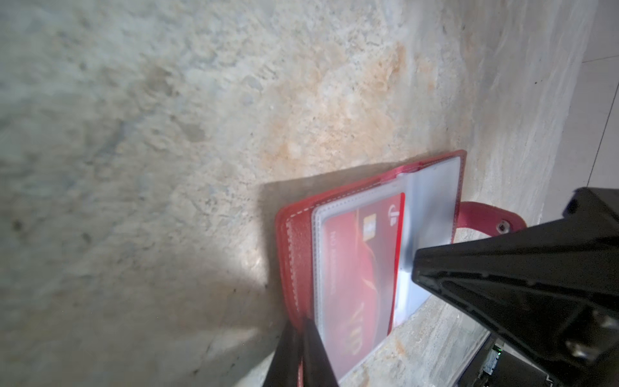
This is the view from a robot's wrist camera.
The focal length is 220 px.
Operator: Estimate the camera's range to the spot at pixel (414, 155).
(a) 523 millimeters (b) 325 millimeters (c) 202 millimeters (d) 125 millimeters
Robot: (d) 125 millimeters
Operator: Estimate the camera's range to the spot at pixel (262, 350).
(a) 54 millimeters (b) 88 millimeters (c) 34 millimeters
Robot: (b) 88 millimeters
Operator: Estimate the camera's range to the spot at pixel (237, 340).
(a) 167 millimeters (b) 80 millimeters
Robot: (b) 80 millimeters
Operator: Estimate the camera's range to the spot at pixel (502, 18).
(a) 158 millimeters (b) 260 millimeters
Robot: (a) 158 millimeters
Operator: Estimate the camera's range to the spot at pixel (355, 345).
(a) 194 millimeters (b) 75 millimeters (c) 313 millimeters (d) 121 millimeters
Robot: (d) 121 millimeters
Operator: Estimate the camera's range to the spot at pixel (431, 360).
(a) 101 millimeters (b) 47 millimeters (c) 218 millimeters (d) 471 millimeters
Robot: (c) 218 millimeters
Operator: How much distance separates the camera from the spot at pixel (464, 281)?
(a) 122 millimeters (b) 35 millimeters (c) 18 millimeters (d) 65 millimeters
Robot: (a) 122 millimeters
